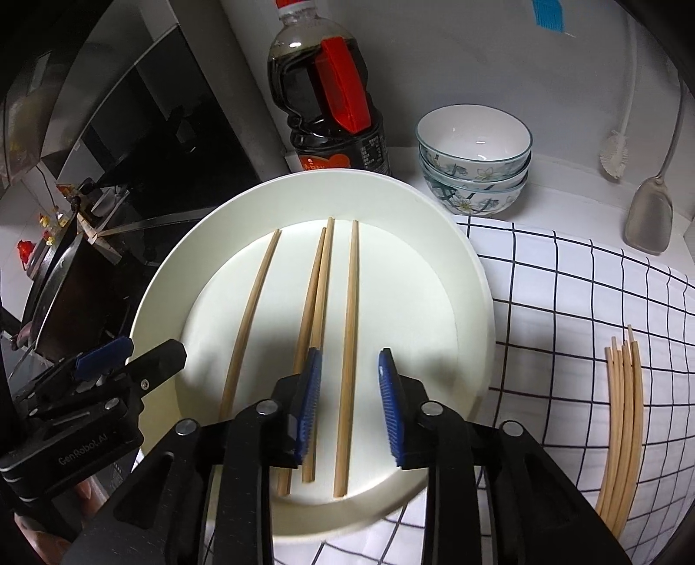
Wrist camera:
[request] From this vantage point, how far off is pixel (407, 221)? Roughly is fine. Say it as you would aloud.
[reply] two hundred eleven millimetres
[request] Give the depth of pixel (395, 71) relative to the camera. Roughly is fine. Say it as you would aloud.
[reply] two hundred twenty millimetres
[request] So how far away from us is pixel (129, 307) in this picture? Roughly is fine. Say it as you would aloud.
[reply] two hundred sixty-one millimetres
